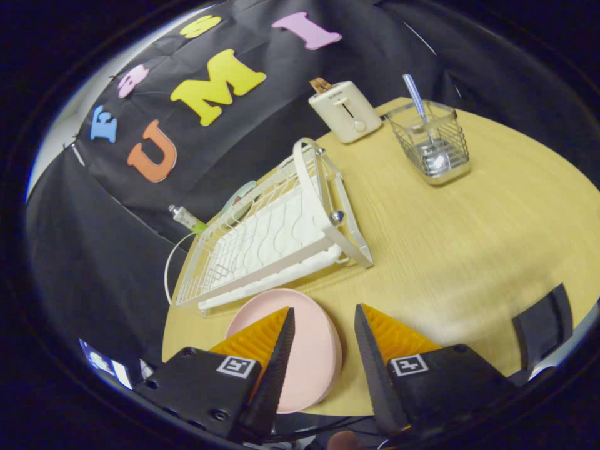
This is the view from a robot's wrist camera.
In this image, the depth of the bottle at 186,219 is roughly 0.671 m.
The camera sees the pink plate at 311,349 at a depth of 0.184 m.
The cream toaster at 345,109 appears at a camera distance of 0.381 m.
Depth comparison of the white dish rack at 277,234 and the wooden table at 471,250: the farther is the white dish rack.
